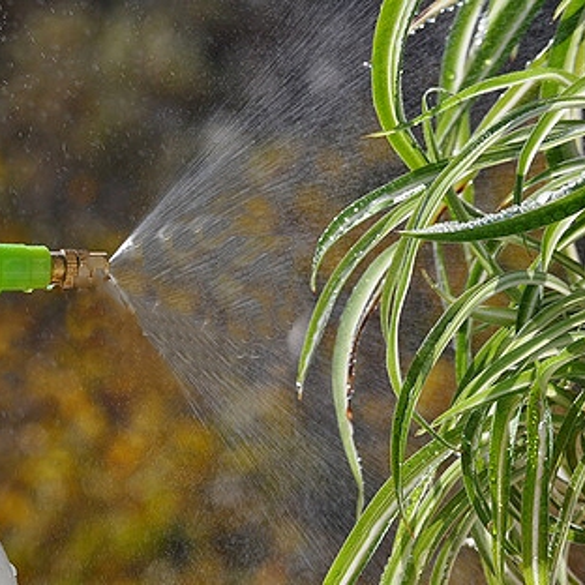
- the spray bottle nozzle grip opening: 1.4cm
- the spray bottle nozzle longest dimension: 2.1cm
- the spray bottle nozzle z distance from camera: 88.9cm
